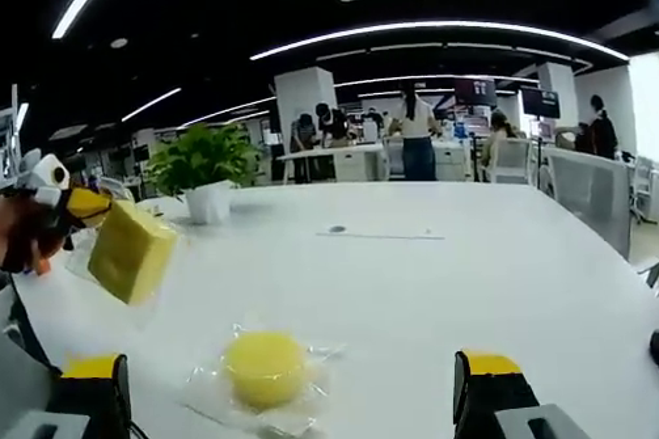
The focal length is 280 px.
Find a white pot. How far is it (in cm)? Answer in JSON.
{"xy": [208, 202], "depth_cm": 83.8}
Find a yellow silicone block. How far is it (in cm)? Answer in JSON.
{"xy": [134, 248], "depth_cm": 21.4}
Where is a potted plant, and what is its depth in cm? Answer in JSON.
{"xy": [208, 159], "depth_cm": 78.5}
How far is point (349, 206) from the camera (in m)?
0.82
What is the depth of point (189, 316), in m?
0.39
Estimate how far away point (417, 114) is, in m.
2.35
